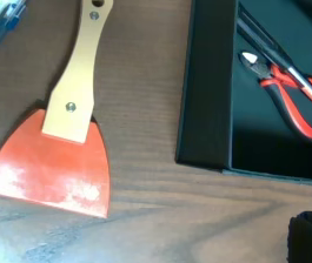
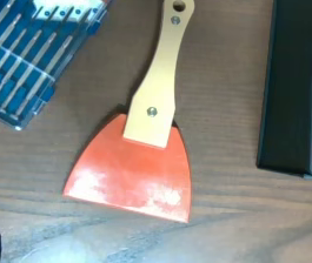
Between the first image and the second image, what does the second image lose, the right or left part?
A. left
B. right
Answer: B
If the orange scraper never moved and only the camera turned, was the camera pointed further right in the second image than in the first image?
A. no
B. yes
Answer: A
